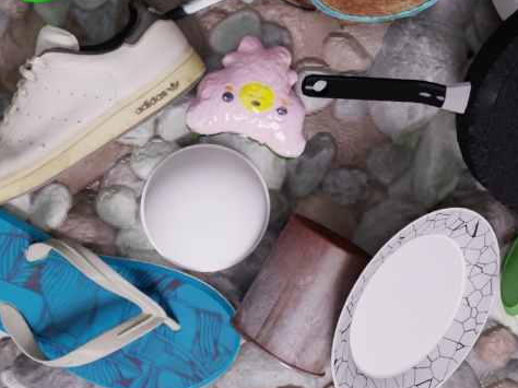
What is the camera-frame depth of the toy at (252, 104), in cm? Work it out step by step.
Edges: (252, 36), (252, 140)
Physical size across the line of sight ≈ 8.6 cm
Size in the image = 140 − 36 = 104 px
Focal length ≈ 1000 px
Depth = focal length × physical size ÷ size in the image = 1000 × 8.6 ÷ 104 = 82.7 cm
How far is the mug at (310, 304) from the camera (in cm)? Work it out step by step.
Edges: (340, 235), (272, 356)
Physical size across the line of sight ≈ 11.5 cm
Size in the image = √((340 − 272)² + (356 − 235)²) = 139 px
Depth = focal length × physical size ÷ size in the image = 1000 × 11.5 ÷ 139 = 82.7 cm
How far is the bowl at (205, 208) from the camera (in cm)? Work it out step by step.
Edges: (139, 208), (270, 208)
Physical size across the line of sight ≈ 10.9 cm
Size in the image = 270 − 139 = 131 px
Depth = focal length × physical size ÷ size in the image = 1000 × 10.9 ÷ 131 = 83.2 cm
